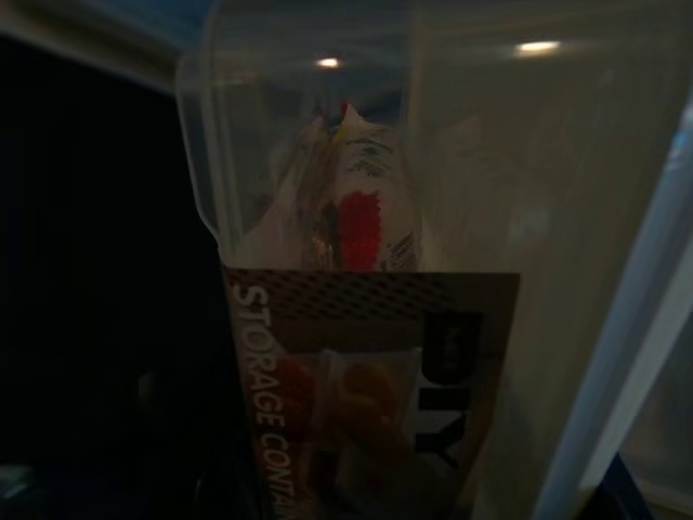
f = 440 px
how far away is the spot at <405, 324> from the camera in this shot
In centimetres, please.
7.1 centimetres.
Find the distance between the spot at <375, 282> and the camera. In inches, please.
2.7 inches.
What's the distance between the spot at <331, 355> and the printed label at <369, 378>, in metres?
0.007 metres.
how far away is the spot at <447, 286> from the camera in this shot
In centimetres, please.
7.0 centimetres.
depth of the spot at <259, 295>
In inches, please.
2.7 inches.
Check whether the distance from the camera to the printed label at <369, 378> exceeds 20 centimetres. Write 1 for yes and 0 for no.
0
